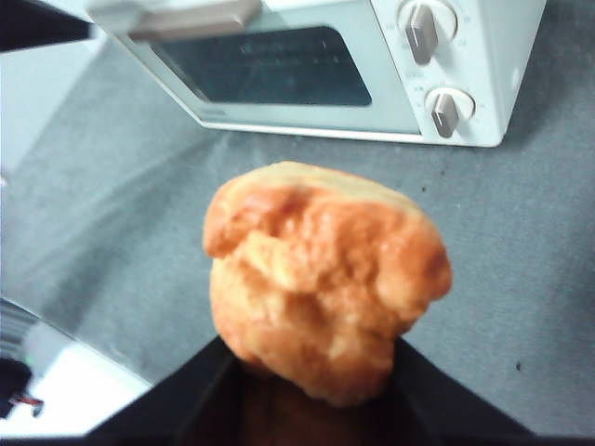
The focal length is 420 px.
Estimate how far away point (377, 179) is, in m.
0.410
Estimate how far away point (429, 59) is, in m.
0.262
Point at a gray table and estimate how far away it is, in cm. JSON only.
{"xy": [521, 261], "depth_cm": 31.8}
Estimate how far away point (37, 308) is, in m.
0.561
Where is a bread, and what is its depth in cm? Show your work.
Pixel: (321, 280)
Edges: (206, 216), (412, 325)
Size in pixels = √((412 - 206)² + (325 - 216)²) = 233 px
Real size ≈ 4.7 cm
Depth = focal length · real size / size in pixels = 420 · 4.7 / 233 = 8.5 cm
